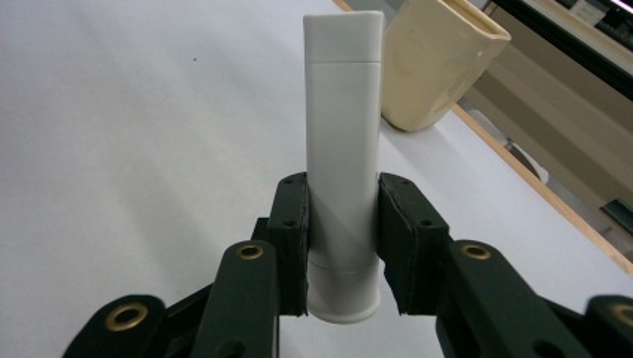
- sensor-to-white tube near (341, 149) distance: 84 mm
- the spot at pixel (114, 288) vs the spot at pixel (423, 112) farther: the spot at pixel (423, 112)
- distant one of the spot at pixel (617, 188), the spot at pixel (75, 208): the spot at pixel (617, 188)
